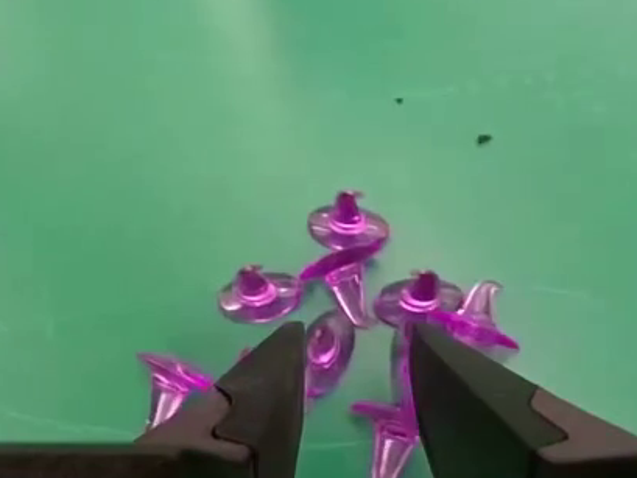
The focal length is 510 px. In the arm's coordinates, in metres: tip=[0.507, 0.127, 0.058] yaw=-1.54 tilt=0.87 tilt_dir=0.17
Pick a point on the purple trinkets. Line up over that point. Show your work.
Purple trinkets: at (346, 310)
Spot straight below the gripper: (367, 382)
Error right in the image ~ -0.004 m
Error up in the image ~ 0.020 m
Image right, in the arm's axes = (cos(yaw), sin(yaw)) = (cos(-1.54), sin(-1.54)) = (0.031, -1.000)
Image up, in the arm's axes = (-sin(yaw), cos(yaw)) = (1.000, 0.031)
Move = error right * image right + error up * image up = -0.004 * (0.031, -1.000) + 0.020 * (1.000, 0.031) = (0.020, 0.005) m
Goal = tip + move = (0.507, 0.127) + (0.020, 0.005) = (0.527, 0.132) m
Distance to move = sqrt(0.020**2 + 0.005**2) = 0.021 m
Lined up before moving (within 0.02 m)? 0.021 >= 0.02, so no
